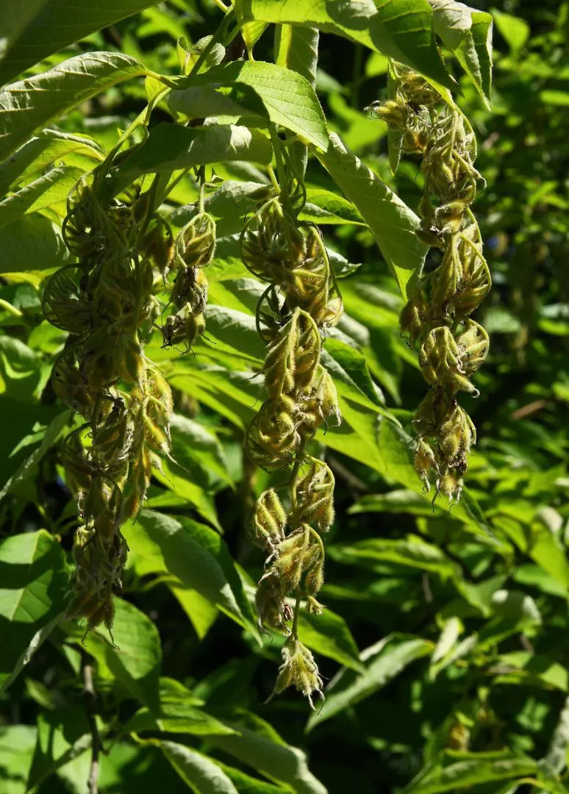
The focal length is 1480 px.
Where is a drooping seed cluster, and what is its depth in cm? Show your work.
Pixel: (292, 424)
Endpoints: (288, 198), (308, 698)
Apparent span = √((308 - 288)² + (698 - 198)²) = 500 px
Real span ≈ 14.9 cm
Distance from the camera = focal length · real span / apparent span = 1480 · 14.9 / 500 = 44.1 cm
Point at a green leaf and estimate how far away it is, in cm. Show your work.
Pixel: (378, 210)
Endpoints: (330, 136), (416, 269)
Apparent span = √((416 - 330)² + (269 - 136)²) = 158 px
Real span ≈ 5.2 cm
Distance from the camera = focal length · real span / apparent span = 1480 · 5.2 / 158 = 48.7 cm
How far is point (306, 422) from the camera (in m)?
0.432
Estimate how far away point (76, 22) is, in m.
0.448
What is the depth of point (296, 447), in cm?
43.3
